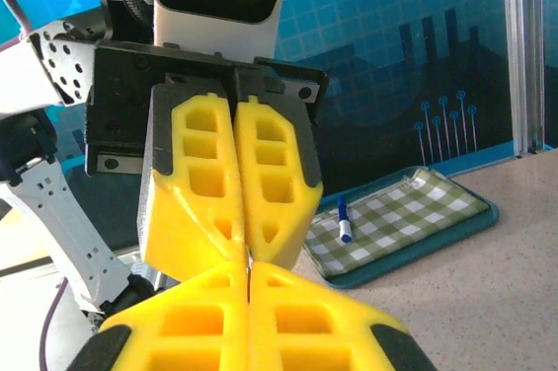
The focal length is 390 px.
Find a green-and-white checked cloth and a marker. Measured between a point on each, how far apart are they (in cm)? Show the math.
Green-and-white checked cloth: at (423, 204), depth: about 68.7 cm
Marker: at (344, 221), depth: about 68.4 cm
Gap across the image: about 14.5 cm
Depth gap = 68.7 - 68.4 = 0.3 cm
Distance = sqrt(gap across the image^2 + depth gap^2) = sqrt(14.5^2 + 0.3^2) = 14.5 cm
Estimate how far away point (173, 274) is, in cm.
11.1
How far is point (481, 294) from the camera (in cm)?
50.4
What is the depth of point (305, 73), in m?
0.18
